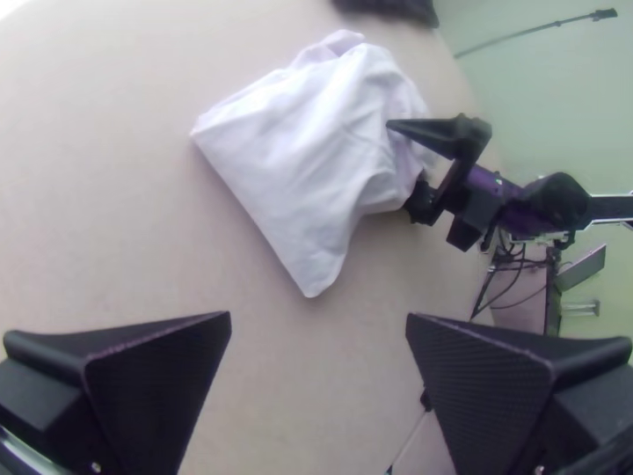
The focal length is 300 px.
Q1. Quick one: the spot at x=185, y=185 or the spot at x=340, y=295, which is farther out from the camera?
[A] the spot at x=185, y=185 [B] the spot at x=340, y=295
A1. [B] the spot at x=340, y=295

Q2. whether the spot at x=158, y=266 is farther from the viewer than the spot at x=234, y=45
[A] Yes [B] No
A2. [B] No

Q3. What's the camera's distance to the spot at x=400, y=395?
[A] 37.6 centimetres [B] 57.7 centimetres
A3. [A] 37.6 centimetres

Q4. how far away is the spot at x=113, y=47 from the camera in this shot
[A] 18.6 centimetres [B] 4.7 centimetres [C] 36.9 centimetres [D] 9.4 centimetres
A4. [A] 18.6 centimetres

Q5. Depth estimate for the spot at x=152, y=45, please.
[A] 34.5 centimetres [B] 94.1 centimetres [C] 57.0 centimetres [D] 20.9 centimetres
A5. [D] 20.9 centimetres

